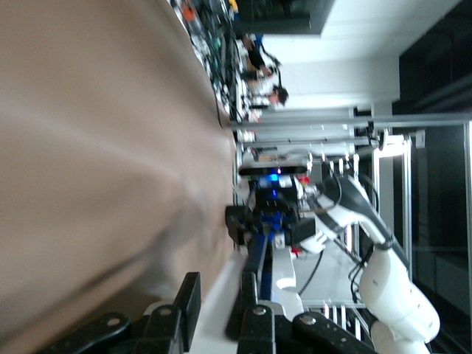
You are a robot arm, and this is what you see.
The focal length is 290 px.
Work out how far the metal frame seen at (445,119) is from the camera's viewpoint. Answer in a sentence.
From the lens, the metal frame seen at (445,119) is about 1345 mm away.
